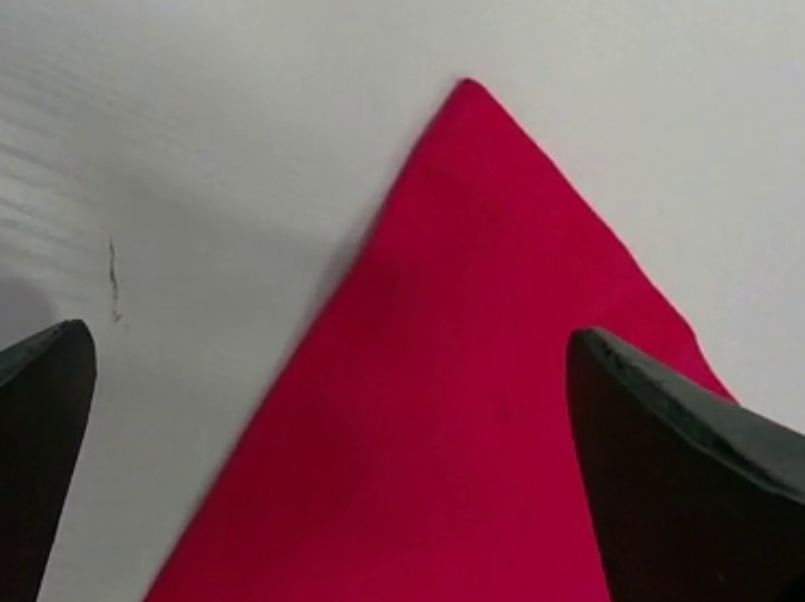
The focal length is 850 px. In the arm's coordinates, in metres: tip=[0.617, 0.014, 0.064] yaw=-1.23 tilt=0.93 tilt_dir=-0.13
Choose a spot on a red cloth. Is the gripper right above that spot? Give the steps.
Red cloth: pixel (380, 583)
Where the gripper would land: (241, 307)
Error right in the picture: about 0.036 m
Error up in the picture: about -0.072 m
Picture right, in the arm's axes = (cos(yaw), sin(yaw)) = (cos(-1.23), sin(-1.23)) = (0.334, -0.942)
Picture up, in the arm's axes = (-sin(yaw), cos(yaw)) = (0.942, 0.334)
Move = error right * picture right + error up * picture up = 0.036 * (0.334, -0.942) + (-0.072) * (0.942, 0.334) = (-0.056, -0.058) m
Goal = tip + move = (0.617, 0.014) + (-0.056, -0.058) = (0.561, -0.044) m
Distance to move = sqrt((-0.056)^2 + (-0.058)^2) = 0.081 m
Lined up (within 0.02 m)? 0.081 >= 0.02, so no
